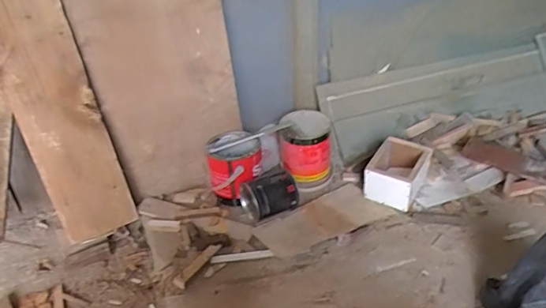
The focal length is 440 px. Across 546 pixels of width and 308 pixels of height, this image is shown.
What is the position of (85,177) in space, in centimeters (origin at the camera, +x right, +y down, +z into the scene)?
(-47.5, 5.9, 112.2)

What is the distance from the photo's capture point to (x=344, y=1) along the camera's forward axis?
4.425ft

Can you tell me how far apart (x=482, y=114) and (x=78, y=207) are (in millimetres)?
1272

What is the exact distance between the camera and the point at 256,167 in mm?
1170

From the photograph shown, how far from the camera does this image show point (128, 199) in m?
1.172

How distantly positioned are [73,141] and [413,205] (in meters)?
0.877

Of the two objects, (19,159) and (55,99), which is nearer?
(55,99)

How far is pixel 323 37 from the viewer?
1360 mm

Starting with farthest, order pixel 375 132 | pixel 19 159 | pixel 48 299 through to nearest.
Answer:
pixel 375 132 → pixel 19 159 → pixel 48 299

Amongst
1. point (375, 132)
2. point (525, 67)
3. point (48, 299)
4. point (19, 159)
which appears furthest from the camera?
point (525, 67)

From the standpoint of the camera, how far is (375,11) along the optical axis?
140.3 cm

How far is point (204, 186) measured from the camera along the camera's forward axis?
129.2 cm

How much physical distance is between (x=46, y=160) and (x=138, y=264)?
337mm

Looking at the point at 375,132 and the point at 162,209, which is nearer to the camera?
the point at 162,209

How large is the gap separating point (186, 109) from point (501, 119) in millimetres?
1034

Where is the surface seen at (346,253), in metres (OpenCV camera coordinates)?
(0.173, 0.233, 1.041)

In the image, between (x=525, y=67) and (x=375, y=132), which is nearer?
(x=375, y=132)

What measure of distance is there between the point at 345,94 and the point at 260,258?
1.981ft

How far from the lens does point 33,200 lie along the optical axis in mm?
1283

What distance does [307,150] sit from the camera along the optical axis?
1.241 m

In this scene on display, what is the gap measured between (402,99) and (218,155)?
0.628 metres

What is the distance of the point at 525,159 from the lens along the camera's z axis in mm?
1252

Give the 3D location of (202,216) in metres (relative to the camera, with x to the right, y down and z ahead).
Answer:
(-0.185, 0.164, 1.159)
